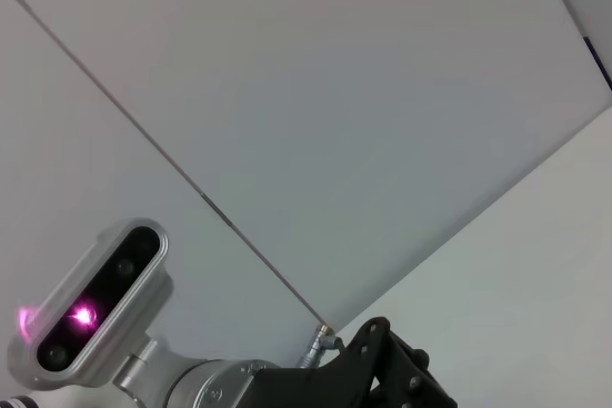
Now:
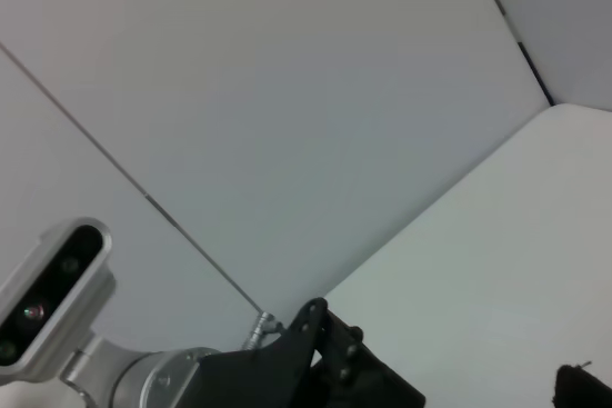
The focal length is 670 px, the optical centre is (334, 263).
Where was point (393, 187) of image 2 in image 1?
[450, 187]
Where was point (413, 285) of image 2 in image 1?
[471, 287]
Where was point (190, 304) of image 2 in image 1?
[243, 304]
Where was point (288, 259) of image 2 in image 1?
[341, 260]
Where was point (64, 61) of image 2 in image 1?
[124, 62]
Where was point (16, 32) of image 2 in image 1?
[77, 33]
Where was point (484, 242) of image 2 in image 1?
[547, 244]
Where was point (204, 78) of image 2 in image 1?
[260, 77]
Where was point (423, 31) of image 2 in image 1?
[484, 27]
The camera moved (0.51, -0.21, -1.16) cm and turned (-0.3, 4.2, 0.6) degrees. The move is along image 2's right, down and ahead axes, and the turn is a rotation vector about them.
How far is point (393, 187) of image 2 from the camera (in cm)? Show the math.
Match in image 1: (450, 187)
Lens distortion: small
Corrected for the turn = (450, 187) rotated by (0.3, -4.2, -0.6) degrees = (399, 183)
Shift in x = 399 - 393 = 6 px, too small to triangulate
Depth ~ 76.4 cm
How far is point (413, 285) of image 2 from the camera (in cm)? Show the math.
Match in image 1: (471, 287)
Lens distortion: small
Corrected for the turn = (471, 287) rotated by (0.3, -4.2, -0.6) degrees = (421, 282)
Shift in x = 421 - 413 = 8 px, too small to triangulate
Depth ~ 66.0 cm
